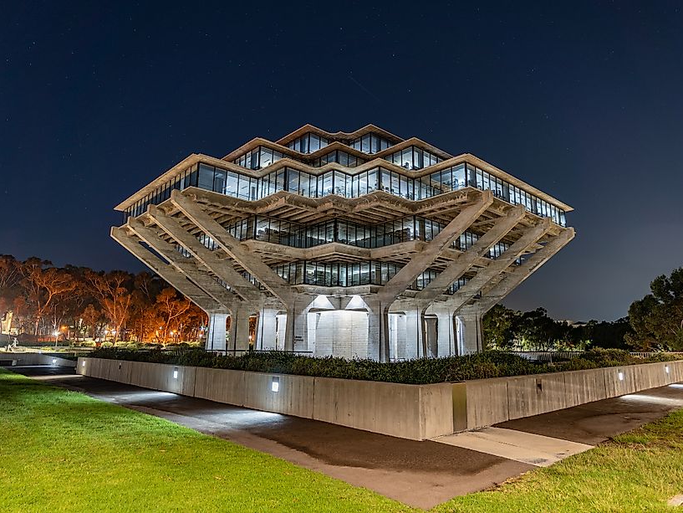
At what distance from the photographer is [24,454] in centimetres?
788

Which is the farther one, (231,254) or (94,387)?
(231,254)

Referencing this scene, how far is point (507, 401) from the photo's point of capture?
509 inches

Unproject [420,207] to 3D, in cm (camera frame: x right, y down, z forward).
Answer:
(697, -427, 4002)

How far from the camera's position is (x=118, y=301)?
64.8 m

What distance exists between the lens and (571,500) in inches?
237

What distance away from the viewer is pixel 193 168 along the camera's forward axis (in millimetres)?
36349

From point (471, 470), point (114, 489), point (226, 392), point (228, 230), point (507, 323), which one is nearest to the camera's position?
point (114, 489)

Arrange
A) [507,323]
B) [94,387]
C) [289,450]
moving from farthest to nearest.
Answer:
1. [507,323]
2. [94,387]
3. [289,450]

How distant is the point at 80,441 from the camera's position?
9010mm

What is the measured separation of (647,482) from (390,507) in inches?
160

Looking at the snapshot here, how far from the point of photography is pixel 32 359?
125 feet

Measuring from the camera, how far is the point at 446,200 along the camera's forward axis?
3778 cm

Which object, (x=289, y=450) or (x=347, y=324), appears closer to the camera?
(x=289, y=450)

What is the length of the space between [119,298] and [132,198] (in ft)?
84.9

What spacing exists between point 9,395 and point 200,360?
659cm

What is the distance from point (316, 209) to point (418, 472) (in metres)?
32.6

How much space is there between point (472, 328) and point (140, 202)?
3548 centimetres

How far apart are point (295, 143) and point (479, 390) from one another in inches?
1562

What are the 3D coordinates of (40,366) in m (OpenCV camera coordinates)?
(-24.23, 8.81, 36.48)

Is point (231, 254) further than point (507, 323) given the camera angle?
No

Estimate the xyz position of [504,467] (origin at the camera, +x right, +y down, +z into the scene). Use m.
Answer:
(2.81, 3.64, 7.89)

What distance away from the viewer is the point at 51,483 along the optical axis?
20.9 ft
